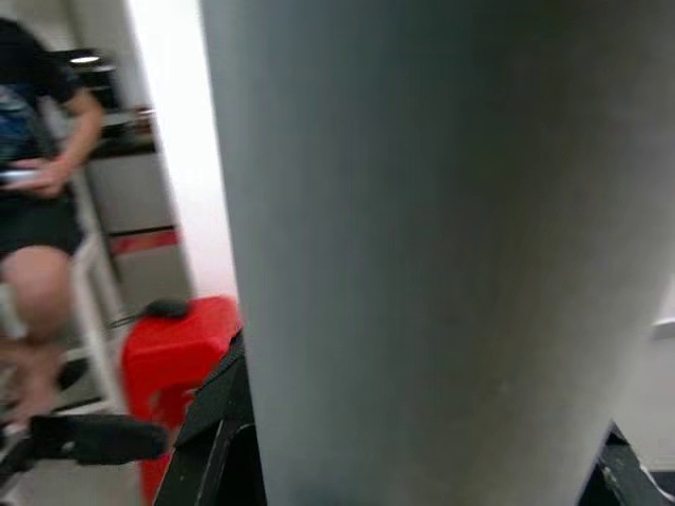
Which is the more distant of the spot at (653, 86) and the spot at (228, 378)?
the spot at (228, 378)

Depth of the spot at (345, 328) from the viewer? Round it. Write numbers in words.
five centimetres

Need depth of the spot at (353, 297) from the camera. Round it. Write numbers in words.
five centimetres

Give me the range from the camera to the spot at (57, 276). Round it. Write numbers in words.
eighty-eight centimetres

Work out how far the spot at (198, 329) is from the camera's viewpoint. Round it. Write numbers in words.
eighty-nine centimetres

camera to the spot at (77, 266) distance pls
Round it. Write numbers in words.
ninety-four centimetres

